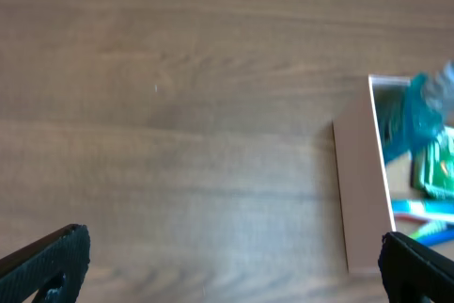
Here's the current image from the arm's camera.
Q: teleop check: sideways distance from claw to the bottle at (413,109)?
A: Should be 0.159 m right.
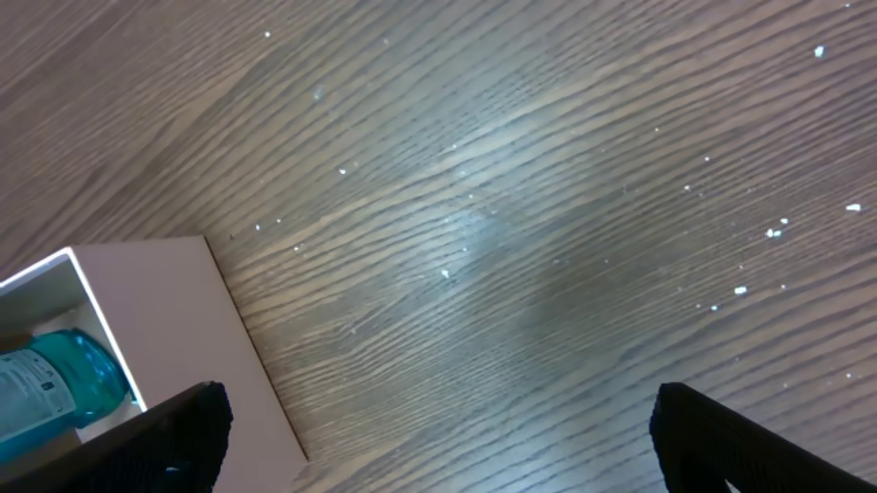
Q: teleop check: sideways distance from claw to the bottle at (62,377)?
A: Should be 0.264 m left.
